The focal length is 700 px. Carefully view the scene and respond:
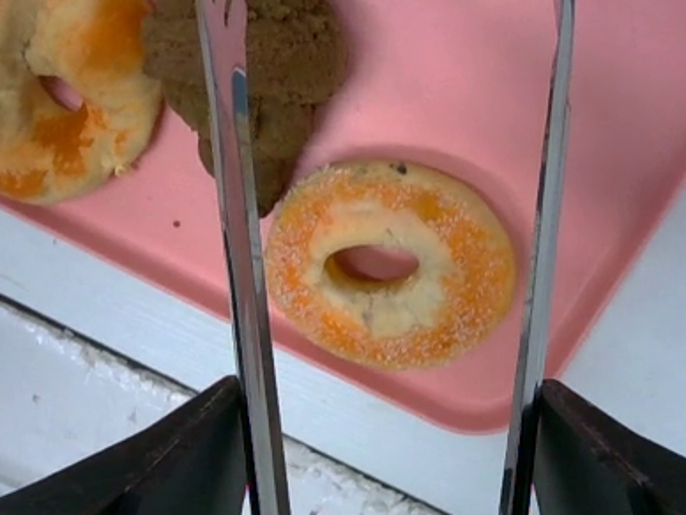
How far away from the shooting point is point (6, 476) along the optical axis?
1.315 ft

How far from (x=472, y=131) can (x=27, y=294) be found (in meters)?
0.232

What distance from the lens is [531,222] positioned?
0.272 metres

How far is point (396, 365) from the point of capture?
0.276 meters

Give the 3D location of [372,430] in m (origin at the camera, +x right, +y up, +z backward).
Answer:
(0.014, -0.082, -0.328)

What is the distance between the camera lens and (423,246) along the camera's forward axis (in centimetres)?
25.4

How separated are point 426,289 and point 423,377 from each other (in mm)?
65

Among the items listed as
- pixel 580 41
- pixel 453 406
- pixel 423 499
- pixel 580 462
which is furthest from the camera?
pixel 423 499

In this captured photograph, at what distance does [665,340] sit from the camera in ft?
0.905

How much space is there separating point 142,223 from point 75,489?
0.242 m

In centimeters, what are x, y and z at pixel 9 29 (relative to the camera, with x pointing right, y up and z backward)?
(-11.9, 8.1, -26.0)

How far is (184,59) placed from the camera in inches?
9.20

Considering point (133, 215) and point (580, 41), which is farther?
point (133, 215)

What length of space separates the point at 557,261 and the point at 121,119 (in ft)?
0.602

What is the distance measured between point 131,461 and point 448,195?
0.582ft

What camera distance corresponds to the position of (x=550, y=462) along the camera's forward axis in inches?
4.84

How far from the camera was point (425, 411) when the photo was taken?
30.8 centimetres

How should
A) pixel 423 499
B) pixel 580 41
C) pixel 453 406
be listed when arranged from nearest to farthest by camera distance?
1. pixel 580 41
2. pixel 453 406
3. pixel 423 499

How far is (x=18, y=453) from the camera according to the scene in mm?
392

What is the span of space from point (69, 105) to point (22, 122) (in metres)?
0.023

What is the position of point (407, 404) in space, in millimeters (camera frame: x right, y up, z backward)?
(29, -66, -308)

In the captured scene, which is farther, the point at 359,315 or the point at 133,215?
the point at 133,215
